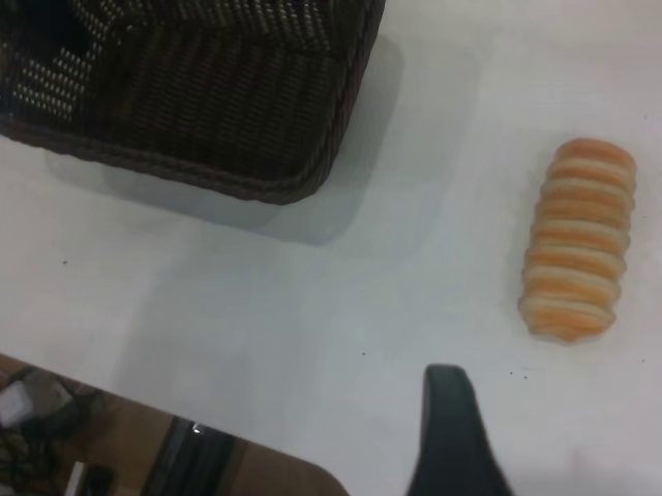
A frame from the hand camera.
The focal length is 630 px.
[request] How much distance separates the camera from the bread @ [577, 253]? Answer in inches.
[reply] Somewhere near 16.8 inches.
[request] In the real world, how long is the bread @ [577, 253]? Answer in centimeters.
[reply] My estimate is 14.6 centimeters.
